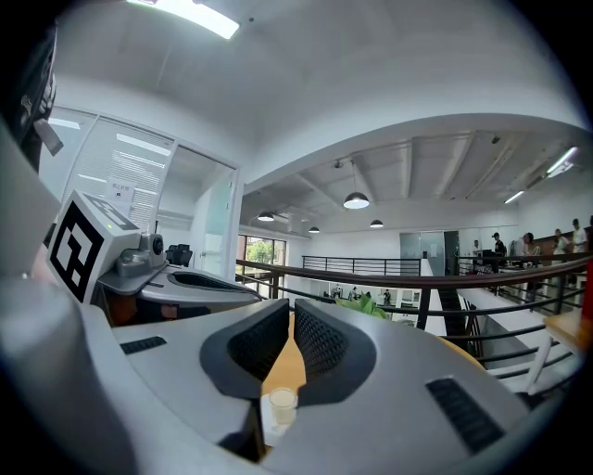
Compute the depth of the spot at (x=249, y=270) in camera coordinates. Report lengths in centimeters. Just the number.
554.4
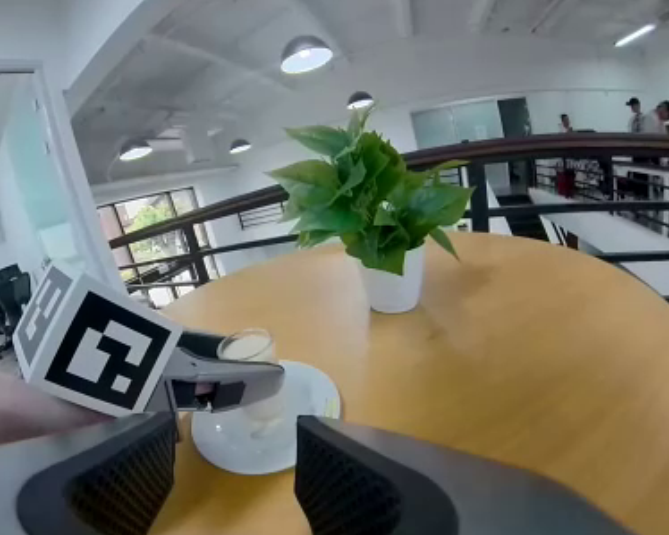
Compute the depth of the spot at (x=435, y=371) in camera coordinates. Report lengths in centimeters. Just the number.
29.1
